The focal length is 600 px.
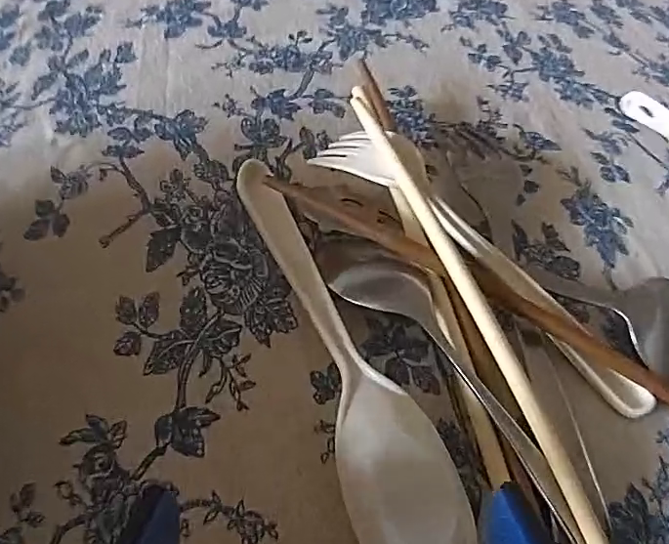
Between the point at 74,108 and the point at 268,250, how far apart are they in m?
0.115

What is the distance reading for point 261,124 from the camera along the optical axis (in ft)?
0.761

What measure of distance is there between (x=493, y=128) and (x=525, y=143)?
15 millimetres

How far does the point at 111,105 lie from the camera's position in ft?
0.768

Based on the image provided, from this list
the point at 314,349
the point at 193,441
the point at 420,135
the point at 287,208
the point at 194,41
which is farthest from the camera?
the point at 194,41

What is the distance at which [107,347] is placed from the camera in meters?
0.169

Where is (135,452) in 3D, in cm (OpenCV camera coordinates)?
(-5.4, 4.8, 15.1)

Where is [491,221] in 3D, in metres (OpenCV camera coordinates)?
(0.057, -0.019, 0.215)

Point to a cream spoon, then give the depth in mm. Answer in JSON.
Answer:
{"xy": [400, 481], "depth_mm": 139}

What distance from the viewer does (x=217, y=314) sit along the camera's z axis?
17.9cm

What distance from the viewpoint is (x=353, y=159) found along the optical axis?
0.660 ft

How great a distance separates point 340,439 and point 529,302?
0.075 metres

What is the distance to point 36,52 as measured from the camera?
0.257 meters

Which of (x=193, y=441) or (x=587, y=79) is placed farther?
(x=587, y=79)

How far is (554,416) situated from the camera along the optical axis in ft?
0.557

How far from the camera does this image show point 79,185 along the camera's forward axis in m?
0.206

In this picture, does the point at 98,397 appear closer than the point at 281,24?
Yes

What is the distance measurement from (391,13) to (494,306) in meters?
0.191
